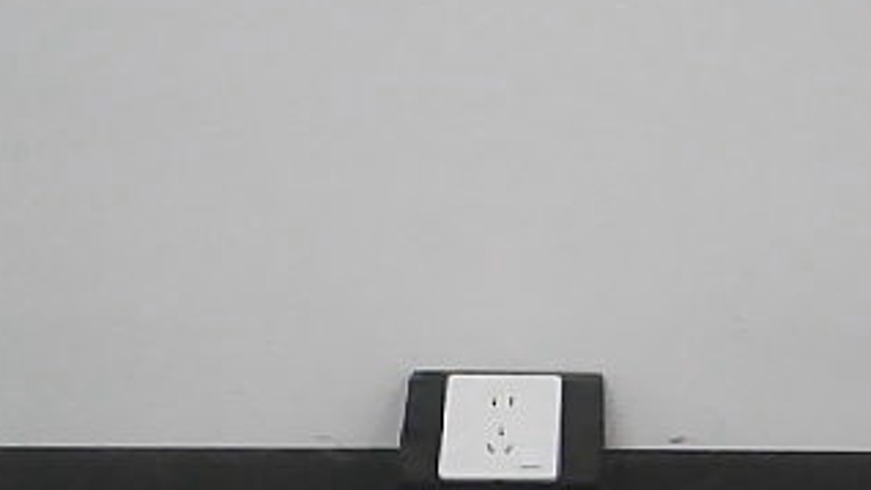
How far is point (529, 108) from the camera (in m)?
0.939
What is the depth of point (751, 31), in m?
0.915
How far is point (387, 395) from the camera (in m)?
1.036
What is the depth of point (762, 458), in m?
1.044
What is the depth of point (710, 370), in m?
1.022
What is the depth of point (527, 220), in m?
0.974
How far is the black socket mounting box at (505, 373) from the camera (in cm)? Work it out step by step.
Opposite edges: (409, 373), (601, 373)
Physical size: about 14.5 cm
Size in the image = 601 - 409 = 192 px
Focal length: about 1350 px
Depth = focal length * physical size / size in the image = 1350 * 14.5 / 192 = 102.0 cm
